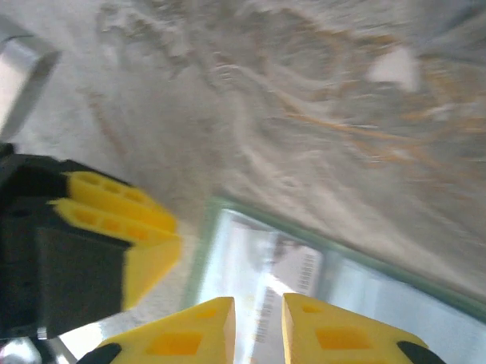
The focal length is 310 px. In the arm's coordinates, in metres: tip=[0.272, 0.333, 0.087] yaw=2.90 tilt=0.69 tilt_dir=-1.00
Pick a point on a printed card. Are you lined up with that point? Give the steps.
Printed card: pixel (294, 271)
Where the gripper would land, going straight down: (332, 263)
Offset right in the image ≈ -0.020 m
Offset up in the image ≈ -0.006 m
Image right, in the arm's axes = (cos(yaw), sin(yaw)) = (cos(2.90), sin(2.90)) = (-0.971, 0.239)
Image up, in the arm's axes = (-sin(yaw), cos(yaw)) = (-0.239, -0.971)
Move = offset right × image right + offset up × image up = -0.020 × (-0.971, 0.239) + (-0.006) × (-0.239, -0.971) = (0.021, 0.001) m
New position = tip + move = (0.272, 0.333) + (0.021, 0.001) = (0.293, 0.334) m
Length of the move = √(0.021² + 0.001²) = 0.021 m
Lined up (within 0.02 m)? 0.021 ≥ 0.02, so no
